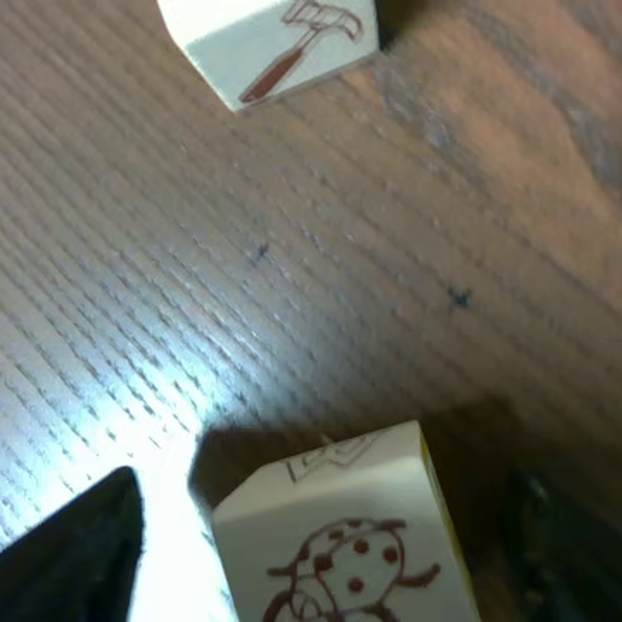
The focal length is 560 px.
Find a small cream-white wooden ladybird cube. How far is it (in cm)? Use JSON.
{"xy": [339, 550], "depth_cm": 7.3}
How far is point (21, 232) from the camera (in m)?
0.118
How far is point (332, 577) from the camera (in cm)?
7.3
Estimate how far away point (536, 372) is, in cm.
9.9
